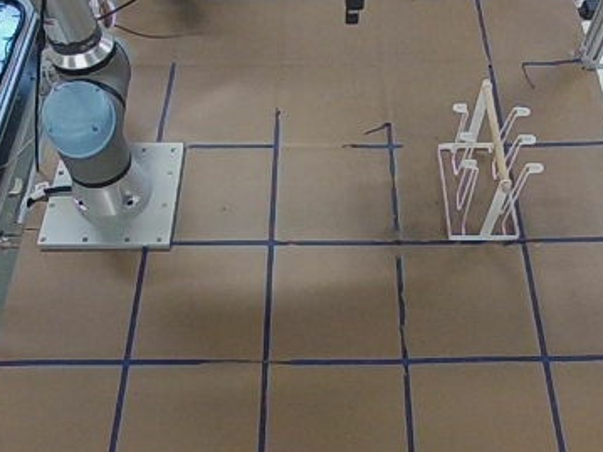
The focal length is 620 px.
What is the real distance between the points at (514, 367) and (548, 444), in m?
0.135
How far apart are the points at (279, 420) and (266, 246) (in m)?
0.340
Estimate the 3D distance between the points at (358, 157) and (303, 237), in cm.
22.6
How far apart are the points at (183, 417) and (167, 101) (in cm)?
71.0
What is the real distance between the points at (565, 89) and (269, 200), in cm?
70.5
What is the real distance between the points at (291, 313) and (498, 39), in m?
0.842
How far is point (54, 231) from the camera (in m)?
1.179
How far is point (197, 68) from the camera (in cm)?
140.9
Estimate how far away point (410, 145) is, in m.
1.299
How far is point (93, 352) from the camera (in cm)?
107.2
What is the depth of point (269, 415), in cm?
101.4
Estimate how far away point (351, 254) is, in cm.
116.9
